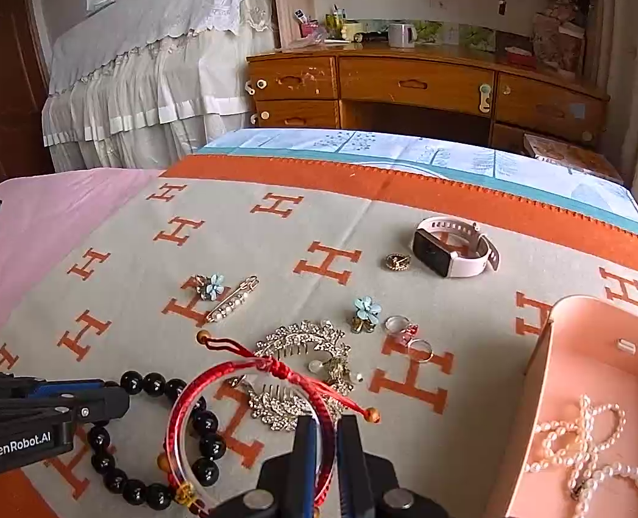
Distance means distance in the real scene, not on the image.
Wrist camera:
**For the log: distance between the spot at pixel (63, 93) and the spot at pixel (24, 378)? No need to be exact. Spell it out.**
Two hundred twenty-five centimetres.

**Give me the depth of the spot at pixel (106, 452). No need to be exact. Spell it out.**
Seventeen centimetres.

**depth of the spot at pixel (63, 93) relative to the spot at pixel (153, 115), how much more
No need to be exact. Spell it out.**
Twenty-five centimetres.

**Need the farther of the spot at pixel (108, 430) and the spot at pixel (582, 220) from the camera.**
The spot at pixel (582, 220).

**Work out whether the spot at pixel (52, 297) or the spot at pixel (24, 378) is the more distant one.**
The spot at pixel (52, 297).

